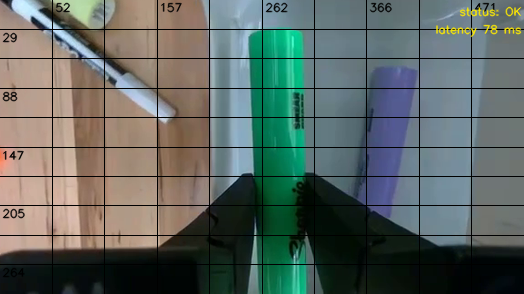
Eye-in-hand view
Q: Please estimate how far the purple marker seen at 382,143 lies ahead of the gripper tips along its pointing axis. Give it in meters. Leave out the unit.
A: 0.031
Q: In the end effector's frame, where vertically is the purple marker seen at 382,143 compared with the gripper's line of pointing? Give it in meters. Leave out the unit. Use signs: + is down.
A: -0.004
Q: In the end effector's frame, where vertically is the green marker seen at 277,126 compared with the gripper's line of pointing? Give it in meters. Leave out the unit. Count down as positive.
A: -0.025
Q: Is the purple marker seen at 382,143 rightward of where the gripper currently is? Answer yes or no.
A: yes
